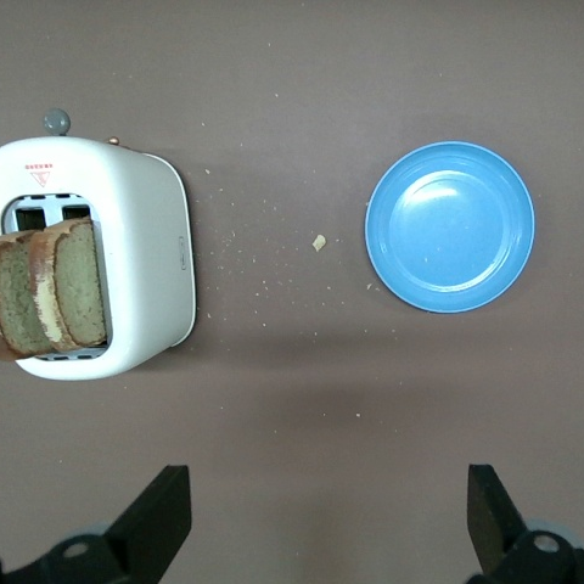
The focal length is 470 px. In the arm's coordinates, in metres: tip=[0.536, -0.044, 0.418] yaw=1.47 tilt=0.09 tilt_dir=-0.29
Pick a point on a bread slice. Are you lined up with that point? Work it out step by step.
Bread slice: at (62, 254)
Going straight down, the gripper lands at: (357, 287)
Offset right in the image ≈ -0.227 m
Offset up in the image ≈ 0.062 m
Image right, in the arm's axes = (cos(yaw), sin(yaw)) = (cos(1.47), sin(1.47)) = (0.101, 0.995)
Image up, in the arm's axes = (-sin(yaw), cos(yaw)) = (-0.995, 0.101)
Move = offset right × image right + offset up × image up = -0.227 × (0.101, 0.995) + 0.062 × (-0.995, 0.101) = (-0.085, -0.220) m
New position = tip + move = (0.536, -0.044) + (-0.085, -0.220) = (0.451, -0.264) m
Length of the move = √((-0.085)² + (-0.220)²) = 0.236 m
Lined up (within 0.02 m)? 0.236 ≥ 0.02, so no
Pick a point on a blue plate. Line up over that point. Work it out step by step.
Blue plate: at (449, 225)
Going straight down, the gripper lands at: (357, 287)
Offset right in the image ≈ 0.111 m
Offset up in the image ≈ 0.074 m
Image right, in the arm's axes = (cos(yaw), sin(yaw)) = (cos(1.47), sin(1.47)) = (0.101, 0.995)
Image up, in the arm's axes = (-sin(yaw), cos(yaw)) = (-0.995, 0.101)
Move = offset right × image right + offset up × image up = 0.111 × (0.101, 0.995) + 0.074 × (-0.995, 0.101) = (-0.062, 0.118) m
New position = tip + move = (0.536, -0.044) + (-0.062, 0.118) = (0.474, 0.074) m
Length of the move = √((-0.062)² + 0.118²) = 0.133 m
Already lined up (within 0.02 m)? 0.133 ≥ 0.02, so no
